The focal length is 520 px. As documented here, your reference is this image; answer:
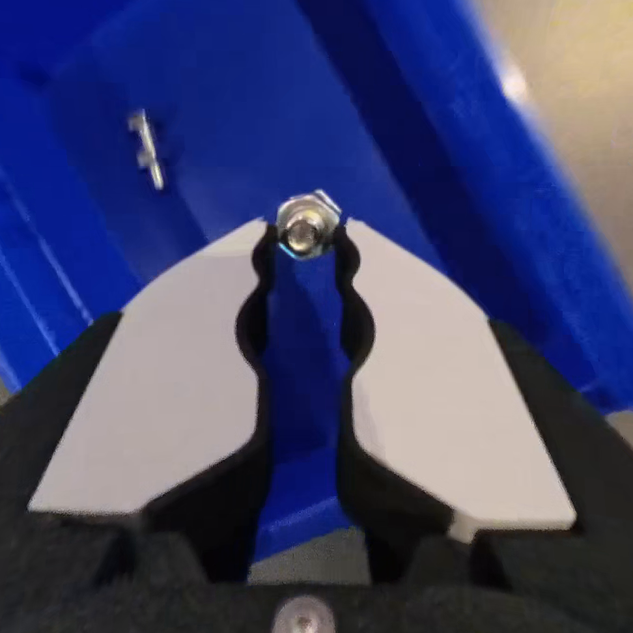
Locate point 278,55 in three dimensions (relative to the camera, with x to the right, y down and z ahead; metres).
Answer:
(-0.019, -0.134, 0.254)

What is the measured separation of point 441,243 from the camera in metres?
0.26

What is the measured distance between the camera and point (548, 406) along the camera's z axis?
0.265 ft

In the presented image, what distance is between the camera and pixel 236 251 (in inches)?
4.37

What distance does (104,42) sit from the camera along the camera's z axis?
0.27 meters

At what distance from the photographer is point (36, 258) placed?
0.788 feet

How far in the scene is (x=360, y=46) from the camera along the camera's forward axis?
0.805 ft

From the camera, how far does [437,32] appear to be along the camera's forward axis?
18.1cm

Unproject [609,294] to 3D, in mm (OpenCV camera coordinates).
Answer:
(92, -8, 166)

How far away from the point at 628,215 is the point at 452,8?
0.496 ft

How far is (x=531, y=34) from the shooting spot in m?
0.24

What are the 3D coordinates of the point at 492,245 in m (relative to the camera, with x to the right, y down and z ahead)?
(0.087, -0.037, 0.259)

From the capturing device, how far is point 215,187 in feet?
0.91
